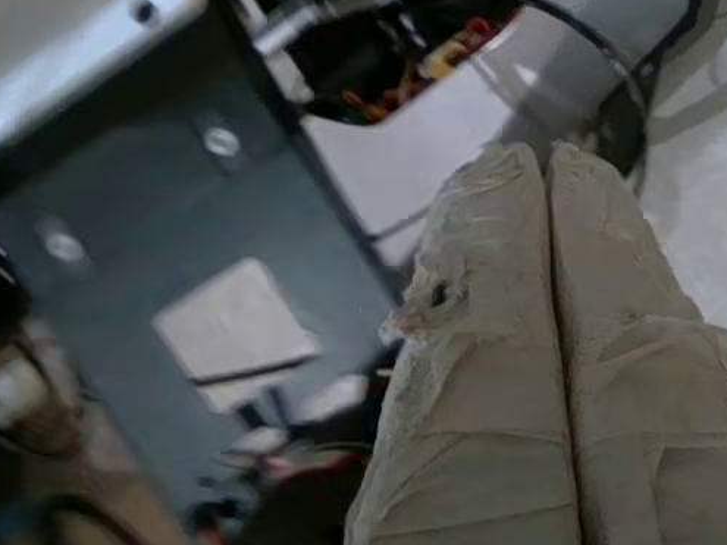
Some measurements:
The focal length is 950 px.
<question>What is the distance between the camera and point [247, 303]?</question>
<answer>47.1 cm.</answer>
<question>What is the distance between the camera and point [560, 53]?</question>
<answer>62.5 cm.</answer>
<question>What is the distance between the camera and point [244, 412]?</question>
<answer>48.2 cm.</answer>
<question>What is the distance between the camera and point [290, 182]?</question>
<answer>45.2 cm.</answer>
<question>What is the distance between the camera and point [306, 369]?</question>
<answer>46.9 cm.</answer>
